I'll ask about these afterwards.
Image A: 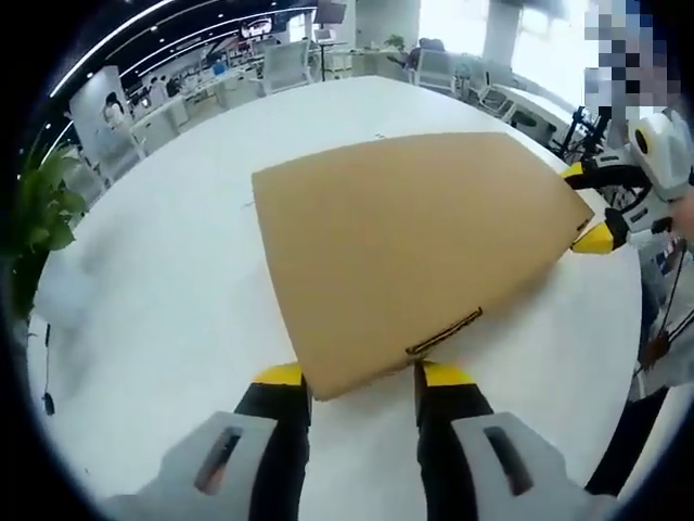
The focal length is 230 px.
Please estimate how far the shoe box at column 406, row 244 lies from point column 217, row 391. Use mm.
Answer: about 191 mm
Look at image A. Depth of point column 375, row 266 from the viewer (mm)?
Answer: about 108 mm
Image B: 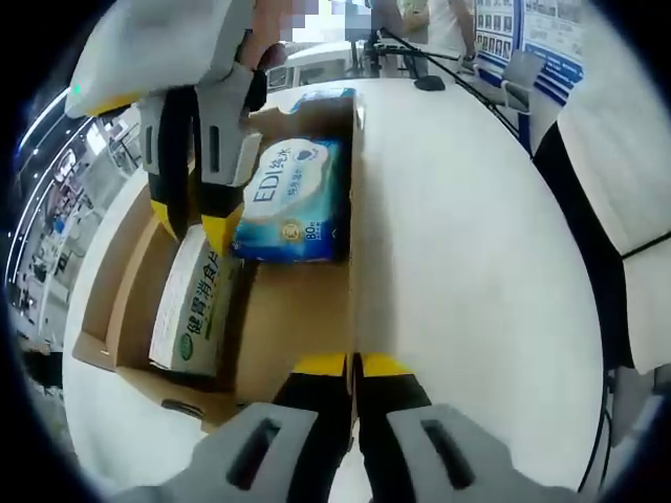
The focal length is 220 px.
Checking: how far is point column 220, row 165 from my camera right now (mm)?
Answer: about 95 mm
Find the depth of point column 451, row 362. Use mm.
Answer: about 141 mm
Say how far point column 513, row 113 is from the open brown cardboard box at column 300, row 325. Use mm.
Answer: about 1339 mm
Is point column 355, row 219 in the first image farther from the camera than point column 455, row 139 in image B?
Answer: no
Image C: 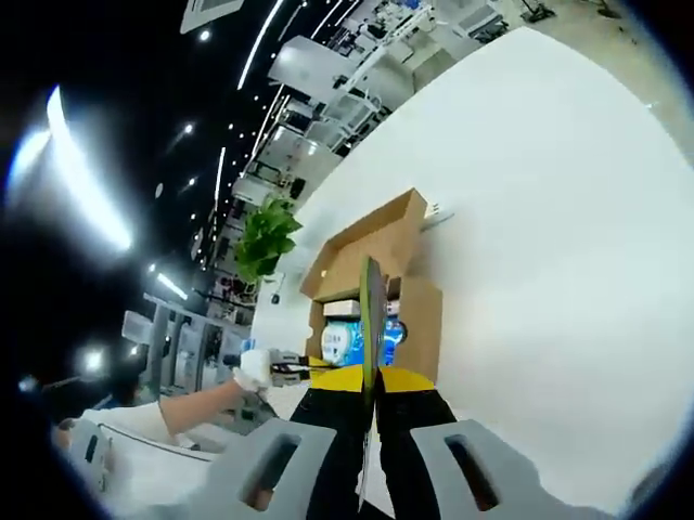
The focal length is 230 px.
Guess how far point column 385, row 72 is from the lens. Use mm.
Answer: about 2165 mm
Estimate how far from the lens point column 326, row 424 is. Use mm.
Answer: about 61 mm
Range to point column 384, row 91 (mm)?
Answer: about 2335 mm
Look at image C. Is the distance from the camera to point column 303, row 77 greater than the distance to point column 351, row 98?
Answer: yes
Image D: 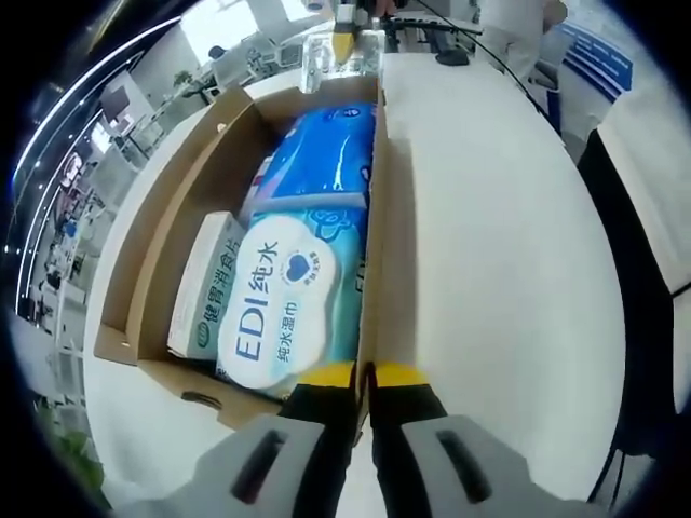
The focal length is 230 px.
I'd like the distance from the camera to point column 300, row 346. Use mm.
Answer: about 111 mm
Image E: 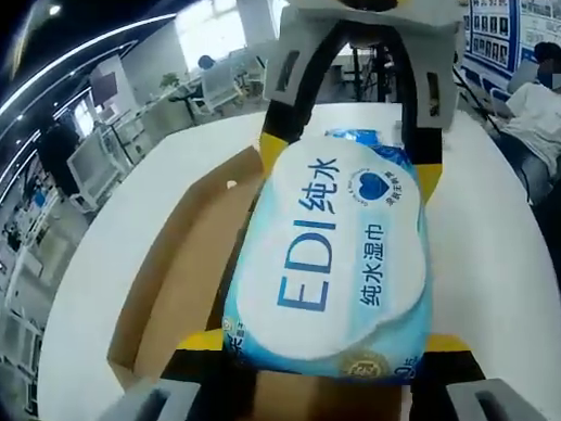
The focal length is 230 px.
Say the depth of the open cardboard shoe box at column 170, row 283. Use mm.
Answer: about 254 mm
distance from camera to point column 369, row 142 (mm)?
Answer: about 336 mm
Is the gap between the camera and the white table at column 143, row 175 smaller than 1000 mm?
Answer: yes
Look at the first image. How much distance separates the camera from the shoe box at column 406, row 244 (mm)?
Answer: about 115 mm
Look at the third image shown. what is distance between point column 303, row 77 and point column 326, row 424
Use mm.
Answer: about 5894 mm
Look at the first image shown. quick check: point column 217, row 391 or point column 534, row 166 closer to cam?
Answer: point column 217, row 391
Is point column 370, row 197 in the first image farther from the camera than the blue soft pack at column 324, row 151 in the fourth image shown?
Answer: no
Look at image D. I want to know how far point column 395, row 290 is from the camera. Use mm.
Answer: about 178 mm
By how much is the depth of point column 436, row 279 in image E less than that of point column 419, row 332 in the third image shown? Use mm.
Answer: 83 mm
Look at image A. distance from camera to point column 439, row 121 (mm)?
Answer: about 430 mm
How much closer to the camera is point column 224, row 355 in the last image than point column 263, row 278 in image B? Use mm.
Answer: 116 mm
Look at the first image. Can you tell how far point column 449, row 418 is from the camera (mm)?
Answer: about 61 mm
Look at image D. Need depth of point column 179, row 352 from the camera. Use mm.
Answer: about 114 mm
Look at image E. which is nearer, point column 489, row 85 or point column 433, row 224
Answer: point column 433, row 224
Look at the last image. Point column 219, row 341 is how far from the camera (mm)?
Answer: about 88 mm
